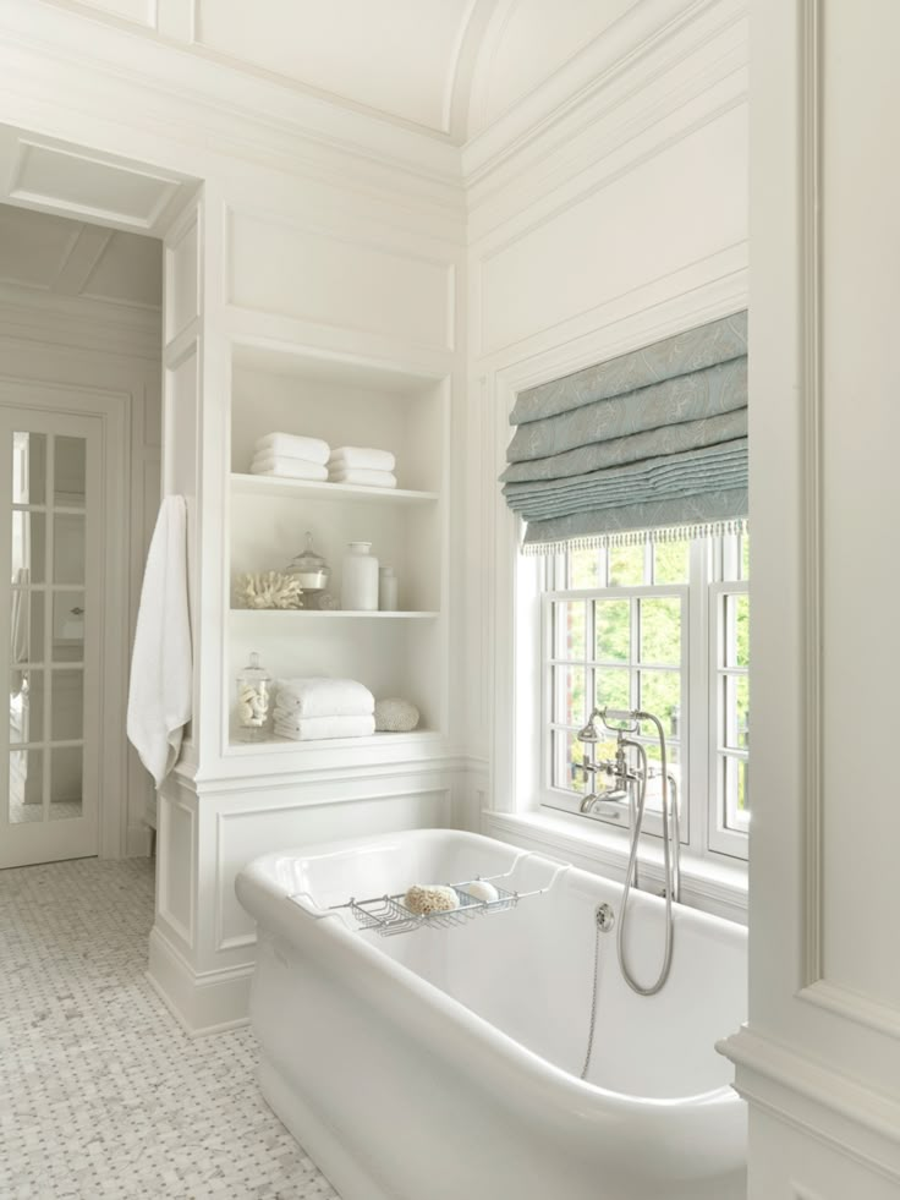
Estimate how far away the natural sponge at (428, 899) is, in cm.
227.7
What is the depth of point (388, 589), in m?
3.359
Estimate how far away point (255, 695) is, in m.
3.004
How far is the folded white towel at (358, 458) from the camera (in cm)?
314.8
